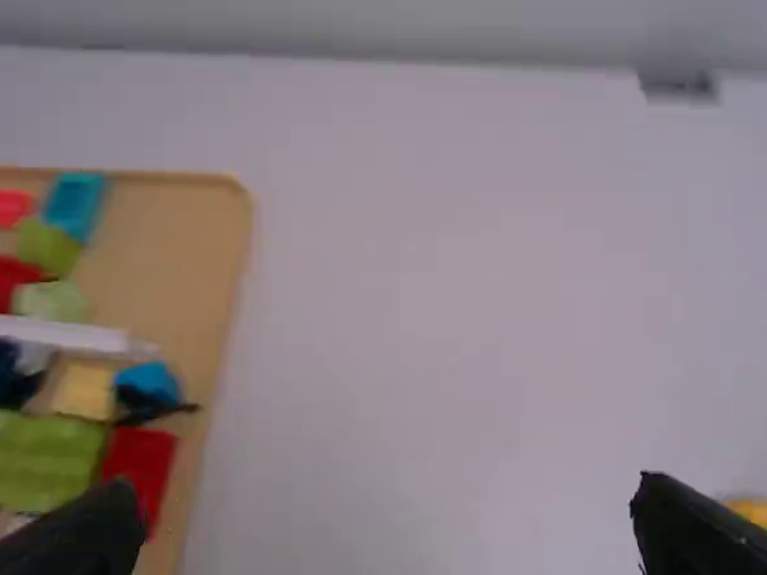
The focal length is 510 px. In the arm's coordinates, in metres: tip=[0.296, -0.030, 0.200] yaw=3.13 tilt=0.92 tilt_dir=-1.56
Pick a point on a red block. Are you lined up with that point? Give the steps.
Red block: pixel (137, 469)
Spot straight below the gripper: (403, 551)
Error right in the image: about -0.161 m
Error up in the image: about 0.045 m
Image right, in the arm's axes = (cos(yaw), sin(yaw)) = (cos(3.13), sin(3.13)) = (-1.000, 0.012)
Image up, in the arm's axes = (-sin(yaw), cos(yaw)) = (-0.012, -1.000)
Move = error right * image right + error up * image up = -0.161 * (-1.000, 0.012) + 0.045 * (-0.012, -1.000) = (0.160, -0.047) m
Target = tip + move = (0.296, -0.030) + (0.160, -0.047) = (0.456, -0.077) m
Length of the move = sqrt(0.160^2 + (-0.047)^2) = 0.167 m
Lined up (within 0.02 m)? 0.167 >= 0.02, so no
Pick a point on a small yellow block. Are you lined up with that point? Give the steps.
Small yellow block: pixel (85, 390)
Spot straight below the gripper: (403, 551)
Error right in the image: about -0.206 m
Error up in the image: about 0.097 m
Image right, in the arm's axes = (cos(yaw), sin(yaw)) = (cos(3.13), sin(3.13)) = (-1.000, 0.012)
Image up, in the arm's axes = (-sin(yaw), cos(yaw)) = (-0.012, -1.000)
Move = error right * image right + error up * image up = -0.206 * (-1.000, 0.012) + 0.097 * (-0.012, -1.000) = (0.205, -0.099) m
Target = tip + move = (0.296, -0.030) + (0.205, -0.099) = (0.501, -0.129) m
Length of the move = sqrt(0.205^2 + (-0.099)^2) = 0.228 m
Lined up (within 0.02 m)? 0.228 >= 0.02, so no
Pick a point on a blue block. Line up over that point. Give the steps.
Blue block: pixel (75, 201)
Spot straight below the gripper: (403, 551)
Error right in the image: about -0.249 m
Error up in the image: about 0.247 m
Image right, in the arm's axes = (cos(yaw), sin(yaw)) = (cos(3.13), sin(3.13)) = (-1.000, 0.012)
Image up, in the arm's axes = (-sin(yaw), cos(yaw)) = (-0.012, -1.000)
Move = error right * image right + error up * image up = -0.249 * (-1.000, 0.012) + 0.247 * (-0.012, -1.000) = (0.246, -0.250) m
Target = tip + move = (0.296, -0.030) + (0.246, -0.250) = (0.542, -0.280) m
Length of the move = sqrt(0.246^2 + (-0.250)^2) = 0.351 m
Lined up to begin with (within 0.02 m)? 0.351 >= 0.02, so no
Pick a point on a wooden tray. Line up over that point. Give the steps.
Wooden tray: pixel (201, 250)
Spot straight below the gripper: (403, 551)
Error right in the image: about -0.150 m
Error up in the image: about 0.212 m
Image right, in the arm's axes = (cos(yaw), sin(yaw)) = (cos(3.13), sin(3.13)) = (-1.000, 0.012)
Image up, in the arm's axes = (-sin(yaw), cos(yaw)) = (-0.012, -1.000)
Move = error right * image right + error up * image up = -0.150 * (-1.000, 0.012) + 0.212 * (-0.012, -1.000) = (0.147, -0.214) m
Target = tip + move = (0.296, -0.030) + (0.147, -0.214) = (0.443, -0.244) m
Length of the move = sqrt(0.147^2 + (-0.214)^2) = 0.260 m
Lined up to begin with (within 0.02 m)? 0.260 >= 0.02, so no
